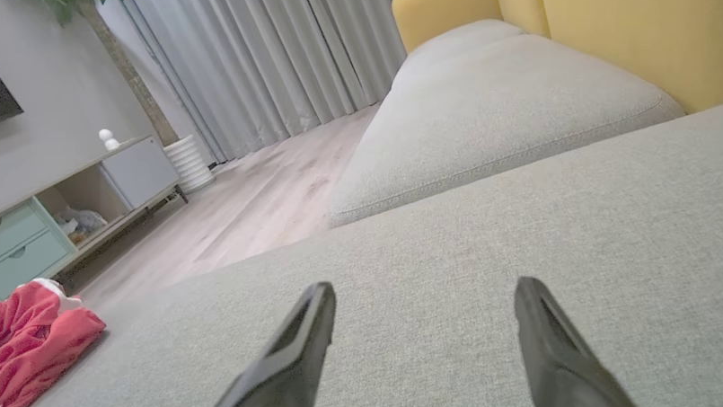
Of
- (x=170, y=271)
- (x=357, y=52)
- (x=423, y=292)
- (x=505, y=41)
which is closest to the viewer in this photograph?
(x=423, y=292)

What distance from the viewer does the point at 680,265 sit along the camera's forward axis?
0.218m

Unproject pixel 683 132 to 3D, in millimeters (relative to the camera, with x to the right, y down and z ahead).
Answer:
(281, -64, 363)

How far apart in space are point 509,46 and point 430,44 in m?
1.191

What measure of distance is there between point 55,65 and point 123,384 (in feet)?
10.974

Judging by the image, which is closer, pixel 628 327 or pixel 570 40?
pixel 628 327

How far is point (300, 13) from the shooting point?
370.9 cm

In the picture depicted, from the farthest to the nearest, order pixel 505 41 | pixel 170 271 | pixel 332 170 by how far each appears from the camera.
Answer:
pixel 332 170, pixel 170 271, pixel 505 41

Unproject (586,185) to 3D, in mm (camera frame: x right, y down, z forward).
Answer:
(179, -15, 338)

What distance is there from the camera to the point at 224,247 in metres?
1.969

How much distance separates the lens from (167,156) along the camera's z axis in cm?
333.7

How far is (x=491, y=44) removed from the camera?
4.757ft

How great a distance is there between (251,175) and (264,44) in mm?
1245

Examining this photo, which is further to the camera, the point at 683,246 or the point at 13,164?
the point at 13,164

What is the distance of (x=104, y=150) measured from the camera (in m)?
3.195

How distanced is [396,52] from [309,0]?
0.754m

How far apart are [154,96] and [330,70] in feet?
4.443

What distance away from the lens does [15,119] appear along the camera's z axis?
271.6 centimetres

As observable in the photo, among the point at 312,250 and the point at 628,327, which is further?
the point at 312,250

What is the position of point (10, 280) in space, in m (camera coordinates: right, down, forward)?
(-1.501, 0.337, 2.029)

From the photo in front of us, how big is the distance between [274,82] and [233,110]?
0.453 metres

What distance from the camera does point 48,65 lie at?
303.7 centimetres

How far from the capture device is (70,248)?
2.328 metres
